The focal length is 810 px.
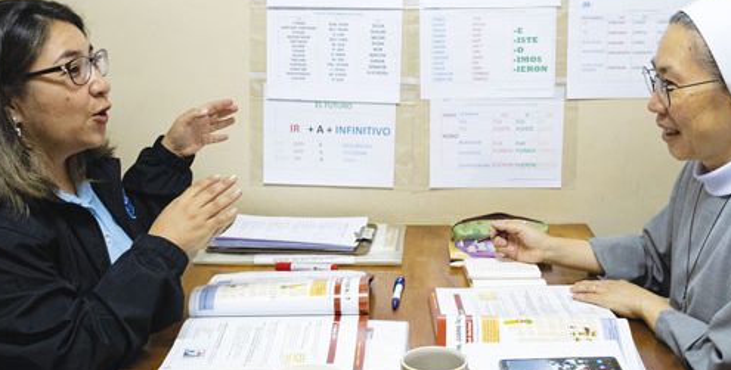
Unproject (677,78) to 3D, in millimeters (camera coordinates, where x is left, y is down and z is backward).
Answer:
(-540, -184, -1395)

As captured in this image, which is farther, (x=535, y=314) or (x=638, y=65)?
(x=638, y=65)

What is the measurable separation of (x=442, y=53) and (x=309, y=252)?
61 centimetres

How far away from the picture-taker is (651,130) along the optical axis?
2027mm

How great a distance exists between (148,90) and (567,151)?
1089 millimetres

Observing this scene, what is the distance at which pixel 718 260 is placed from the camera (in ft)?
4.42

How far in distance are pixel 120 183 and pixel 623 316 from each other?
102cm

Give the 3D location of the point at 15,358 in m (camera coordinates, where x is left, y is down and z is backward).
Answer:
(0.49, 0.25, -1.15)

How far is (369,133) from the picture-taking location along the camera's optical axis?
2.08 metres

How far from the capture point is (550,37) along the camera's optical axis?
1997 millimetres

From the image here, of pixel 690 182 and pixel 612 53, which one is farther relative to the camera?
pixel 612 53

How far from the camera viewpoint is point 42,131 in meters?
1.46

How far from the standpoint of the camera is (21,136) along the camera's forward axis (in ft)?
4.63

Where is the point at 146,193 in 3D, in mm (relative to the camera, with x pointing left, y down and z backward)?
(495, 20, -1842)

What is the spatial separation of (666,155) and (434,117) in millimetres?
598

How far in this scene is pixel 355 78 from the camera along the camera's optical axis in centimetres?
205

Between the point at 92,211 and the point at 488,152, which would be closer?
the point at 92,211

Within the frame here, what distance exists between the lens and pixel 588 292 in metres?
1.47

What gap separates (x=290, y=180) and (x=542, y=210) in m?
0.66

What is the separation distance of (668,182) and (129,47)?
1423 millimetres

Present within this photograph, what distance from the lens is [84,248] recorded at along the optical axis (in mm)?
1423
